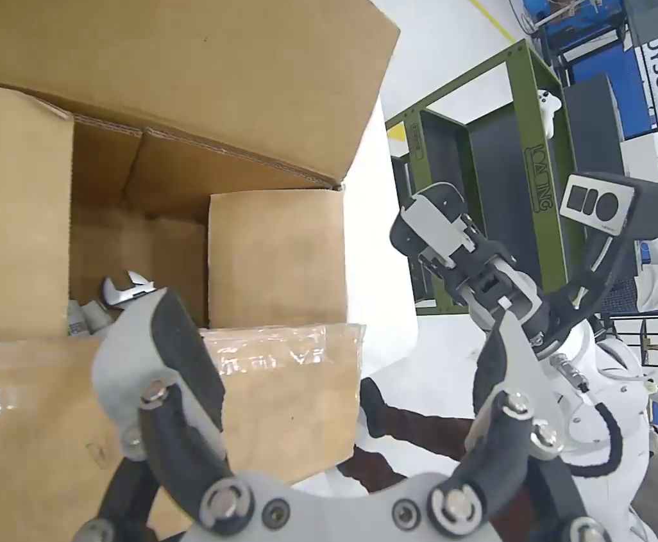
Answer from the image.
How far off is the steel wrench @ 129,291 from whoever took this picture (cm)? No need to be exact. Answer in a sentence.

The steel wrench @ 129,291 is at a depth of 30cm.

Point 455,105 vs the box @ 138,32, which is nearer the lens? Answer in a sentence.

Of point 455,105 and the box @ 138,32, nearest the camera position is the box @ 138,32.

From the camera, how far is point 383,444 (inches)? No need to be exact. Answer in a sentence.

From the viewpoint of this photo, point 383,444 is 51in away.

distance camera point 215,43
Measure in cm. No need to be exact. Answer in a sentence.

The camera sees point 215,43 at a depth of 19cm.

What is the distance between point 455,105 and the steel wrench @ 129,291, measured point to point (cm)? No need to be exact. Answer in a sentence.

The real-world distance between point 455,105 and the steel wrench @ 129,291 is approximately 239cm.

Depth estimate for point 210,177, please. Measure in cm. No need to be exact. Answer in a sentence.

In this image, the depth of point 210,177 is roughly 25cm.

